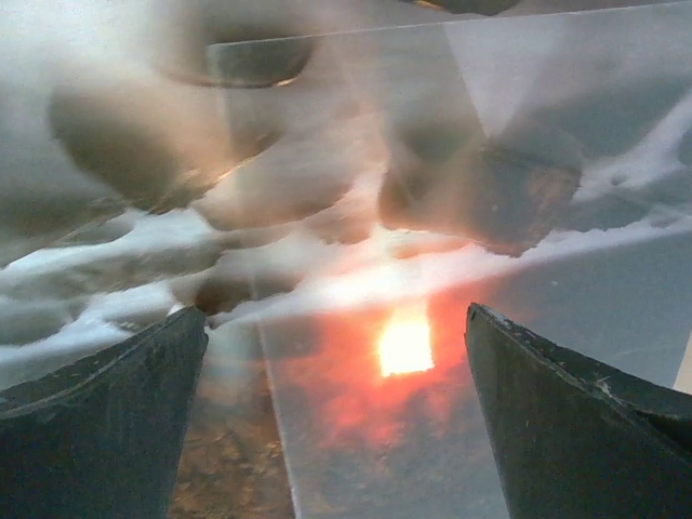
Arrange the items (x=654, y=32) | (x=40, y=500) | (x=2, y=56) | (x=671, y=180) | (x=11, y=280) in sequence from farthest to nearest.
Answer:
(x=671, y=180) → (x=654, y=32) → (x=11, y=280) → (x=2, y=56) → (x=40, y=500)

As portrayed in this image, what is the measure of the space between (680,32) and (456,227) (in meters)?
0.099

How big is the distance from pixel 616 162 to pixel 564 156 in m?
0.024

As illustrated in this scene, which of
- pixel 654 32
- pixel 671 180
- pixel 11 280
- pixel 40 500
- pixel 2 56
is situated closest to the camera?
pixel 40 500

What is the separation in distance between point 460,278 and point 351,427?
7.3 cm

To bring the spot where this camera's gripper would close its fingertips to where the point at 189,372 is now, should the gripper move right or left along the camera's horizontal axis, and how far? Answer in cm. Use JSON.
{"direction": "left", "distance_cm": 4.1}

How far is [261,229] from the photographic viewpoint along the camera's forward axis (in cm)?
14.2

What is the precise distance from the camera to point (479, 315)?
137 millimetres

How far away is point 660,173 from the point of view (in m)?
0.180

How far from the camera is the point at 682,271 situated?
8.15 inches

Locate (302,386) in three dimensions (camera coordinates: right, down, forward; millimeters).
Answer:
(-16, 47, 170)

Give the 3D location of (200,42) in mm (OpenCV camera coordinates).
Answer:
(-37, -56, 118)

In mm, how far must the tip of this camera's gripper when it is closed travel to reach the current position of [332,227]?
28

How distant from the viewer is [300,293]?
155 millimetres

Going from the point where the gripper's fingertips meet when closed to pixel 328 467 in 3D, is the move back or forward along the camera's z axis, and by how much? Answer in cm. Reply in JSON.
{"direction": "forward", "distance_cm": 4.1}

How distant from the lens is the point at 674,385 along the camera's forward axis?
241 mm

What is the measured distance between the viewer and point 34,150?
0.117m

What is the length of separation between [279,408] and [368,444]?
0.148ft

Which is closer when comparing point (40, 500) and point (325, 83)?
point (40, 500)

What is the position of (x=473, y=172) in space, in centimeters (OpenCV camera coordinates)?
(4.2, -2.9, 15.5)

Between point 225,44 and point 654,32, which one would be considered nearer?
point 225,44

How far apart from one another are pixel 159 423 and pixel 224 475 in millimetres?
78

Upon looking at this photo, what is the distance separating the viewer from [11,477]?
0.198 feet

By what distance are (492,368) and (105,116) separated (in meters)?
0.121

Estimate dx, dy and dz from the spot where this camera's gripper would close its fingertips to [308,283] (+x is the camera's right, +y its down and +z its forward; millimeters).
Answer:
(-8, -10, 5)

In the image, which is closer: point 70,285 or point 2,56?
point 2,56

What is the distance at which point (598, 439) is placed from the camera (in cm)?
7.5
